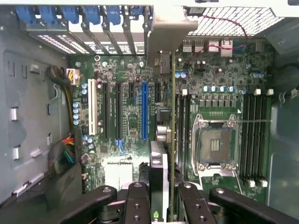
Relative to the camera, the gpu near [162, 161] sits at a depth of 12.2 cm.
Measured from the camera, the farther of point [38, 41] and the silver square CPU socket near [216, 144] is the silver square CPU socket near [216, 144].
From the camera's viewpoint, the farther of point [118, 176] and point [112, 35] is point [118, 176].
